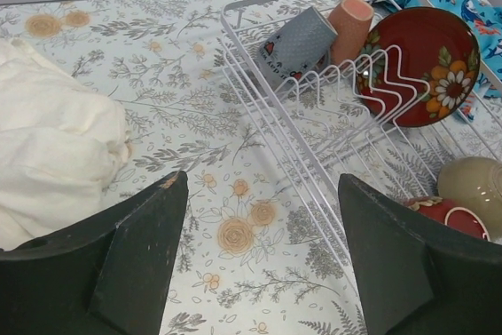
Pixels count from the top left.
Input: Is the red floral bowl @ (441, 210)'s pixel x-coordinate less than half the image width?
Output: No.
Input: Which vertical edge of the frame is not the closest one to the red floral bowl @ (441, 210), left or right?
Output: Left.
